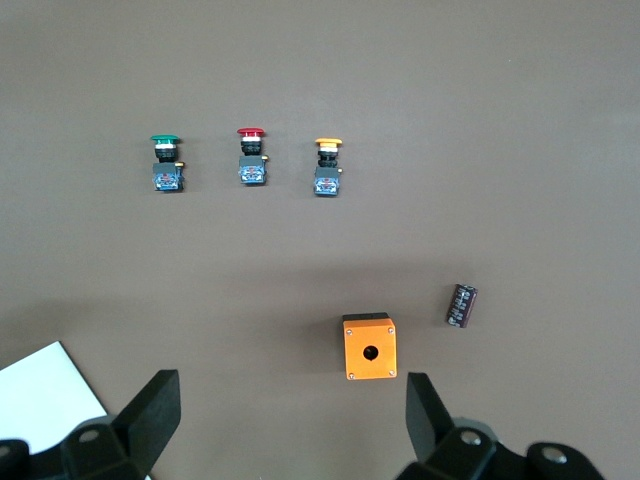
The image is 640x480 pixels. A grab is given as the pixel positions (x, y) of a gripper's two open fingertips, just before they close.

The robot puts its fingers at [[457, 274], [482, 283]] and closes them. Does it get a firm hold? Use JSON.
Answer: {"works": false, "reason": "slips"}

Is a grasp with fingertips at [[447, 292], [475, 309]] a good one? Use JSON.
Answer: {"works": true}

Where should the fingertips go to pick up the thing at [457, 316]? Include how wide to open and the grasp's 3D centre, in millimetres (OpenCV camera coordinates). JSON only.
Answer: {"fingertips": [[439, 297], [479, 312]], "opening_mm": 69, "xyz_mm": [213, 99, 601]}

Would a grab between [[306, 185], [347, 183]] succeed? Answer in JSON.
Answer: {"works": true}

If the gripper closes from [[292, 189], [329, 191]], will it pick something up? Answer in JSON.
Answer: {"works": false, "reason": "finger_hits_object"}

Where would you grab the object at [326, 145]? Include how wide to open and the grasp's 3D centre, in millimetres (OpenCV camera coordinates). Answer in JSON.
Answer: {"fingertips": [[309, 167], [347, 168]], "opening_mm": 56, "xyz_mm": [8, -109, 573]}

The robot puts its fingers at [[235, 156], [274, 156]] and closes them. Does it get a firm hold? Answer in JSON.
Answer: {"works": true}

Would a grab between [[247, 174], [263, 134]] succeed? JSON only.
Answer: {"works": false, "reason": "too_narrow"}

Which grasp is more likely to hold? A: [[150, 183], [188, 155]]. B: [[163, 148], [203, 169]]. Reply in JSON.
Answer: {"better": "A", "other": "finger_hits_object"}

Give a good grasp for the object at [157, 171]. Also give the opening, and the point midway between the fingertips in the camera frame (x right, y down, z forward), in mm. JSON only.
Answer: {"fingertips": [[152, 157], [193, 175]], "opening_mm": 65, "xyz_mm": [-222, -112, 572]}

